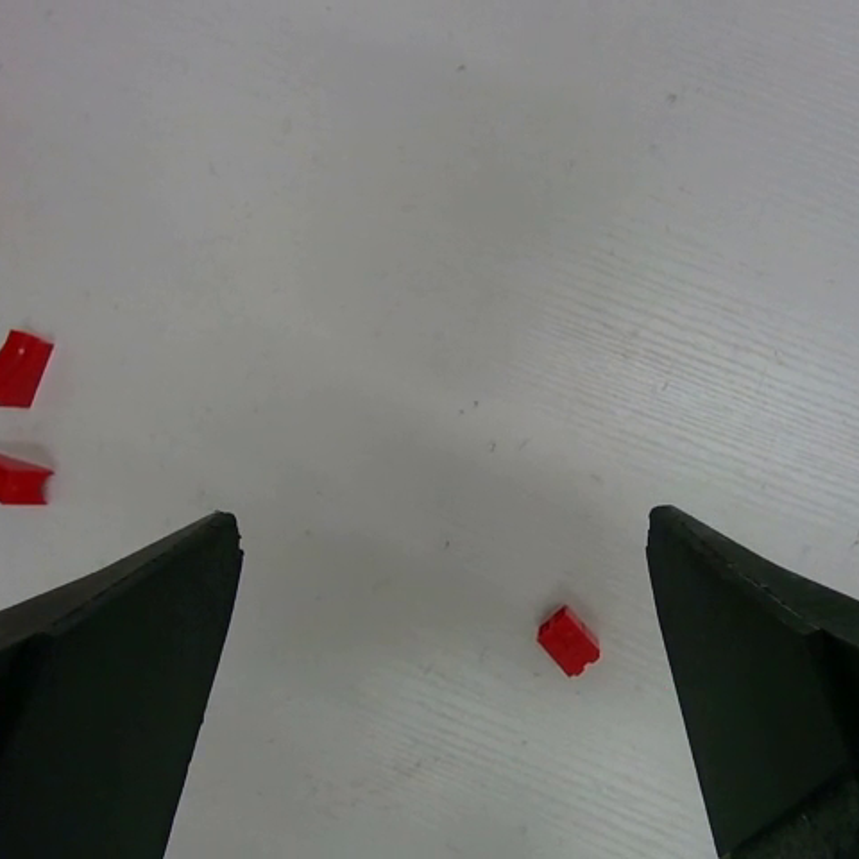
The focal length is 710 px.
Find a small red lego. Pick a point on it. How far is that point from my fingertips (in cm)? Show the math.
Where the fingertips would meet: pixel (442, 526), depth: about 14.9 cm
Small red lego: pixel (568, 637), depth: about 27.3 cm
Ahead = object depth - fingertip depth = 27.3 - 14.9 = 12.4 cm
Right of the fingertips: about 4.4 cm
Down from the fingertips: about 5.9 cm
Distance = sqrt(ahead^2 + right^2 + down^2) = sqrt(12.4^2 + 4.4^2 + 5.9^2) = 14.4 cm
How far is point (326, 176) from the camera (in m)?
0.30
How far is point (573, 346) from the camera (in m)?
0.28
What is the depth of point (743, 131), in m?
0.28
